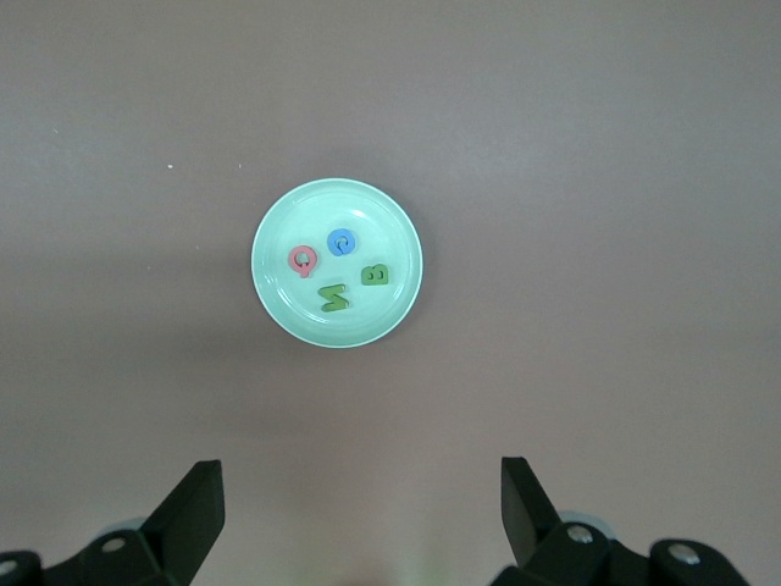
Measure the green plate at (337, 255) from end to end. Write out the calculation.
Actual span ≈ 19.7 cm
Opposite edges: (276, 202), (397, 323)
Span in pixels = √((397 - 276)² + (323 - 202)²) = 171 px
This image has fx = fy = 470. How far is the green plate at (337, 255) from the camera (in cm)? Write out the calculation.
Distance from the camera = focal length · actual span / span in pixels = 470 · 19.7 / 171 = 54.1 cm
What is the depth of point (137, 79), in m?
0.53
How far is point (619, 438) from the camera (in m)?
0.62
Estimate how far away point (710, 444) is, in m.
0.62
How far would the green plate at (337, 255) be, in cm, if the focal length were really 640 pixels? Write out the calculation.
Distance from the camera = focal length · actual span / span in pixels = 640 · 19.7 / 171 = 73.7 cm
